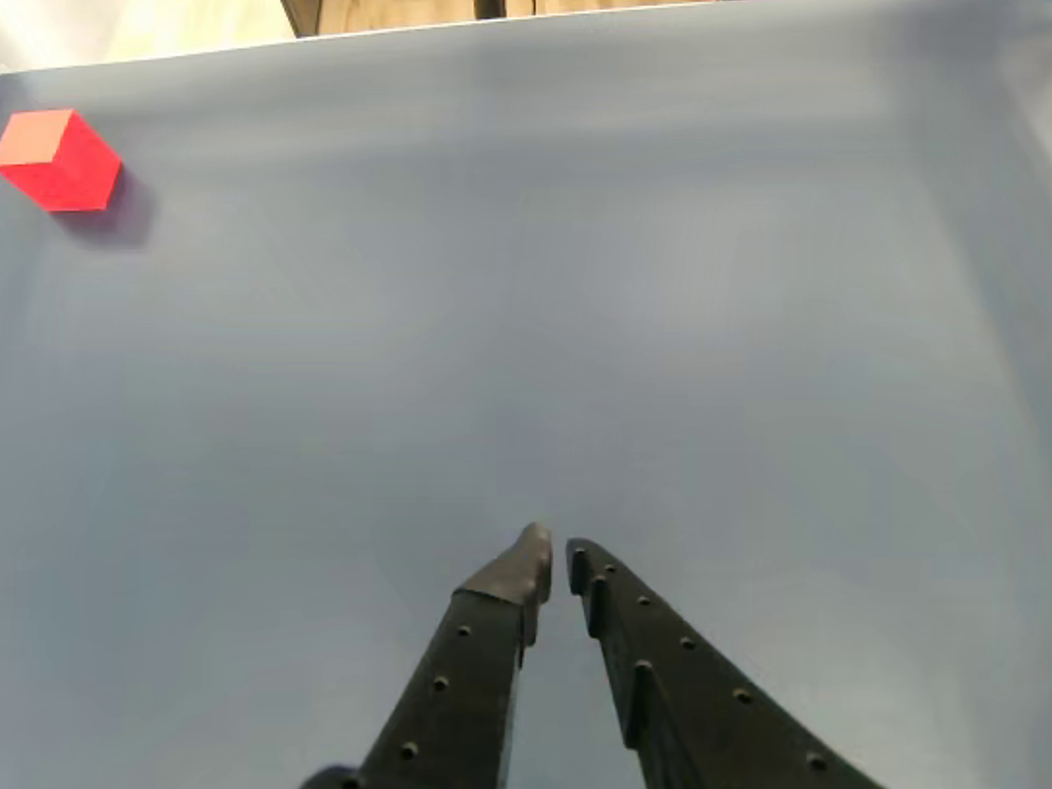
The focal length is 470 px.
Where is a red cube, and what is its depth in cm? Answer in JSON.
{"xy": [58, 157], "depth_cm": 19.7}
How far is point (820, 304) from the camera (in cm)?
18.1
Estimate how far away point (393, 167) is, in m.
0.21
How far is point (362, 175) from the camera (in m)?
0.21
